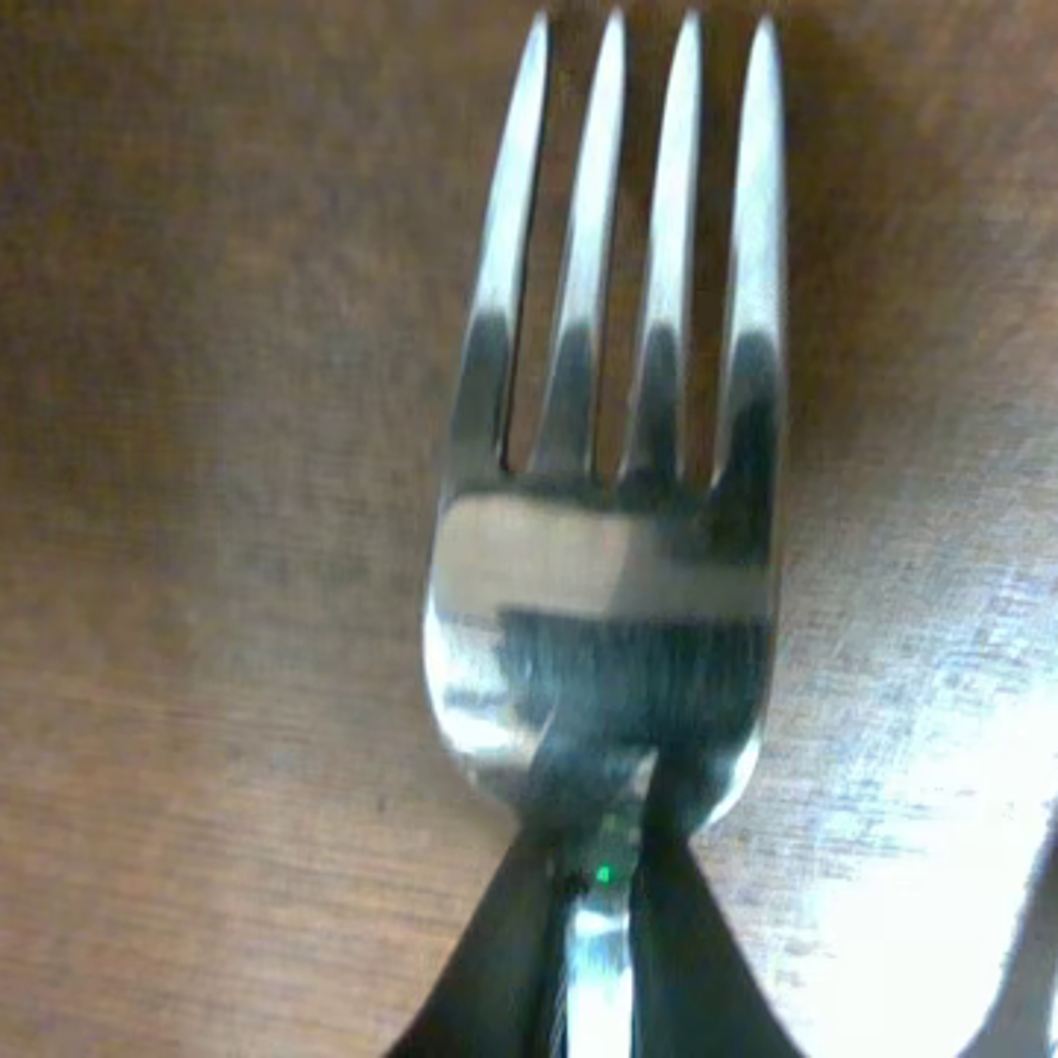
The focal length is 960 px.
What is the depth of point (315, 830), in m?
0.105
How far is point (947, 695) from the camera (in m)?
0.088
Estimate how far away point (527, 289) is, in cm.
8.0
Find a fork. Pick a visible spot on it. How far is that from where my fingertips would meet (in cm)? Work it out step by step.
Where the fingertips would meet: at (591, 875), depth ≈ 9.5 cm
Fork: at (606, 577), depth ≈ 7.7 cm
Ahead = object depth − fingertip depth = 7.7 − 9.5 = -1.8 cm
Right of the fingertips ≈ 0.1 cm
Down from the fingertips ≈ -3.1 cm
Straight-line distance = √(ahead² + right² + down²) = √((-1.8)² + 0.1² + (-3.1)²) = 3.6 cm
